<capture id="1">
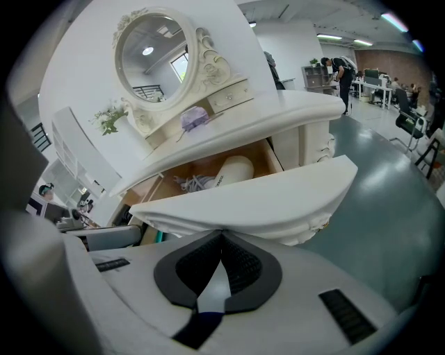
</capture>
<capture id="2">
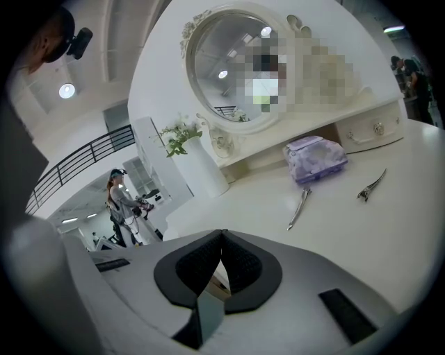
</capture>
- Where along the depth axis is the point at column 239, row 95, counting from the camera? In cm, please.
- 37.7 cm
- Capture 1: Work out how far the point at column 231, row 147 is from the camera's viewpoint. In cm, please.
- 17.3 cm
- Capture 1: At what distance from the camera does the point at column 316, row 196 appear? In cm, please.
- 7.9 cm
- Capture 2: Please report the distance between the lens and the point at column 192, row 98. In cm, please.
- 50.5 cm
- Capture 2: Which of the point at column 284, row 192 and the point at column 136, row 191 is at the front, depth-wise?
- the point at column 284, row 192
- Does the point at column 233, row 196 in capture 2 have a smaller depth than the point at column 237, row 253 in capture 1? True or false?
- false
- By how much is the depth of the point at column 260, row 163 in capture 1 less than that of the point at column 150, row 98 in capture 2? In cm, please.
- 63.7 cm
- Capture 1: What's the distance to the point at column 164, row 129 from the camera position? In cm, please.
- 56.1 cm
